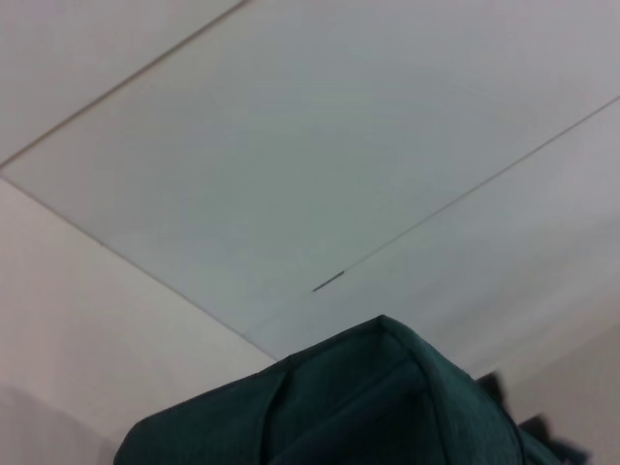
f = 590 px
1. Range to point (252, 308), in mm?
662 millimetres.
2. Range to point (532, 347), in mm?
1354 millimetres.
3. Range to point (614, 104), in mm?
678 millimetres.
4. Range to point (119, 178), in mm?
434 millimetres.
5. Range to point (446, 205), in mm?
678 millimetres.
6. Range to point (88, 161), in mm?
410 millimetres.
